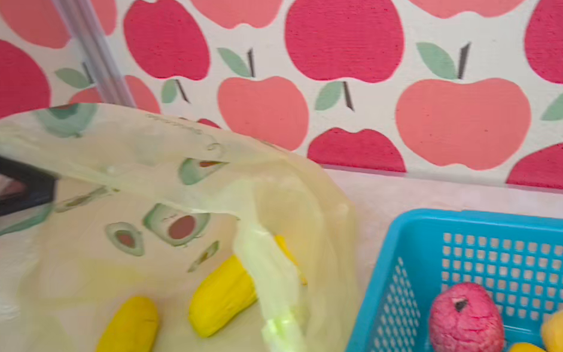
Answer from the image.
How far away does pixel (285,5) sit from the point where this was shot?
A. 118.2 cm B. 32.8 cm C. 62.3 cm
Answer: C. 62.3 cm
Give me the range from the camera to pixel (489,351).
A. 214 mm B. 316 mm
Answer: B. 316 mm
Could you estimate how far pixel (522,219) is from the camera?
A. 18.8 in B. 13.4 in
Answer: B. 13.4 in
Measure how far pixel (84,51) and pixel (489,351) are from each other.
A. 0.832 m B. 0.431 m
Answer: A. 0.832 m
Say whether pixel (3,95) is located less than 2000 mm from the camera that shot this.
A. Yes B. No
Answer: A. Yes
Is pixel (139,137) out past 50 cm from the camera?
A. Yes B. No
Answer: B. No
